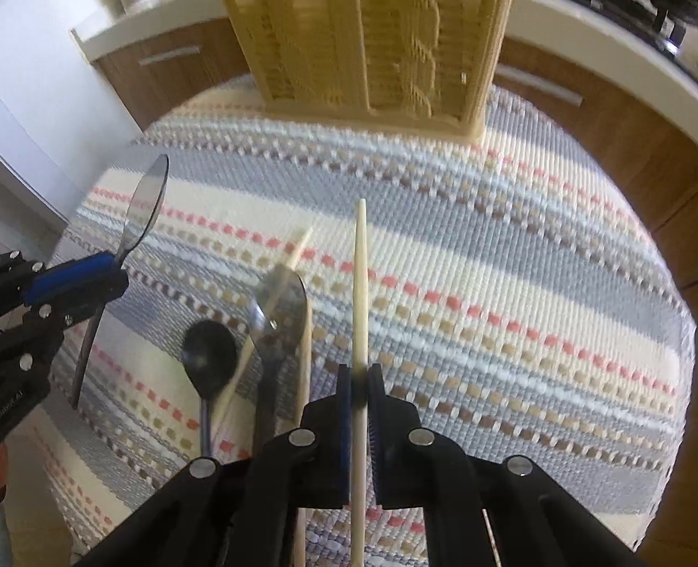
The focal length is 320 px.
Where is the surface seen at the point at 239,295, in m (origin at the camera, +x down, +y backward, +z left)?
(0.007, -0.199, 0.072)

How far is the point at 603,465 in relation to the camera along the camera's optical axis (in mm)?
131

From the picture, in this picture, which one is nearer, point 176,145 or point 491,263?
point 491,263

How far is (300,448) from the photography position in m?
0.072

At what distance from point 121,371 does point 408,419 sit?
22.1 centimetres

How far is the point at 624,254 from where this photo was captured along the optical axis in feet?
0.577

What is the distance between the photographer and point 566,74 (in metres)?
0.211

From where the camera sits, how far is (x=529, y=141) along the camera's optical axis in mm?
218

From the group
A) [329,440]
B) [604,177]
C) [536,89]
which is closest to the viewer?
[329,440]

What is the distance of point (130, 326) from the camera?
0.202 meters

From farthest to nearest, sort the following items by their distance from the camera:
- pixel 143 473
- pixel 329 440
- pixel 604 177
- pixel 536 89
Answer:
1. pixel 536 89
2. pixel 604 177
3. pixel 143 473
4. pixel 329 440

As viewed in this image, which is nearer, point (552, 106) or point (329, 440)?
point (329, 440)

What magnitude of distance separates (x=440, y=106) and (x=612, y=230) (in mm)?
165

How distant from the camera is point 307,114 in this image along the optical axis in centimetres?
23.7

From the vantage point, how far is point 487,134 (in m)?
0.224

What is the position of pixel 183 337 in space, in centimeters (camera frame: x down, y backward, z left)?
(3.6, -19.3, 11.3)

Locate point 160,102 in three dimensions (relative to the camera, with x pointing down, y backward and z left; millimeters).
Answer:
(-348, -452, 360)

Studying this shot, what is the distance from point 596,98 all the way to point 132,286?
0.481 m

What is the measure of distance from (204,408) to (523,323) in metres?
0.204

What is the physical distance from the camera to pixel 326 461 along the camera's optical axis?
0.234 feet

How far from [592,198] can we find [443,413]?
0.206 m

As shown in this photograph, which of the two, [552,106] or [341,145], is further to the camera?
[552,106]

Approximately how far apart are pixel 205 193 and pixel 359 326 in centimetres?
18.0
